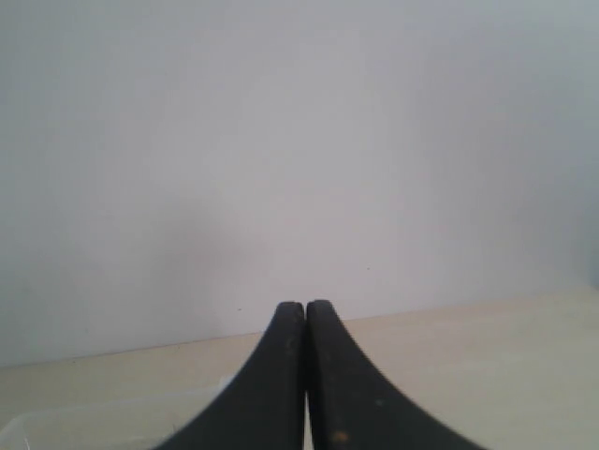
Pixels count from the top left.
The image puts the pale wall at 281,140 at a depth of 643 mm.
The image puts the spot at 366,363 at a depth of 86 mm.
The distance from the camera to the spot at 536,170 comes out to 683 mm.
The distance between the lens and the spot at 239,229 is 676 mm.
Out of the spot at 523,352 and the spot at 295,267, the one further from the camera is the spot at 295,267.
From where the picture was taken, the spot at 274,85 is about 622 mm away.
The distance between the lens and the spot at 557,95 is 653 mm.
